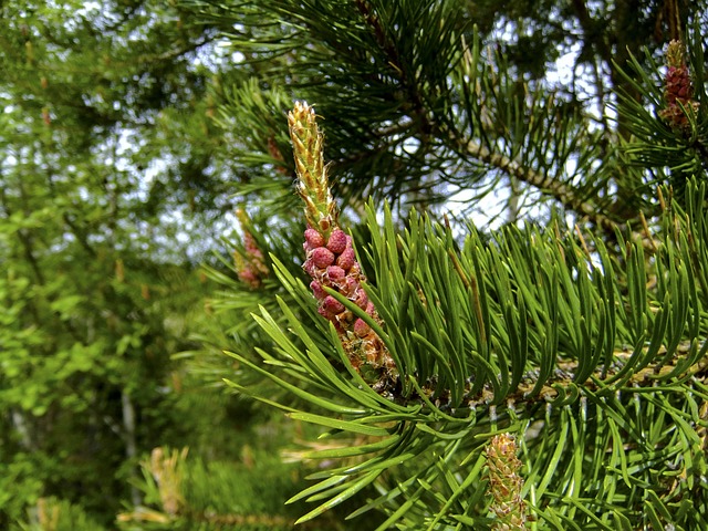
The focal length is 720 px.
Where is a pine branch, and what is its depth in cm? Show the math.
Pixel: (543, 185)
Edge pixels: (467, 143), (618, 227)
Size in the image = sqrt((618 - 467)^2 + (227 - 143)^2) = 173 px
Physical size ≈ 7.9 cm
Depth = focal length * physical size / size in the image = 720 * 7.9 / 173 = 32.9 cm
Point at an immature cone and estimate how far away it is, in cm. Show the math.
Pixel: (334, 254)
Edge pixels: (294, 106), (374, 385)
Size in the image = sqrt((374 - 294)^2 + (385 - 106)^2) = 290 px
Physical size ≈ 7.1 cm
Depth = focal length * physical size / size in the image = 720 * 7.1 / 290 = 17.6 cm
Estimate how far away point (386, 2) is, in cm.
25.9
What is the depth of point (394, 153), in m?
0.323
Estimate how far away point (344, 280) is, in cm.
17.6
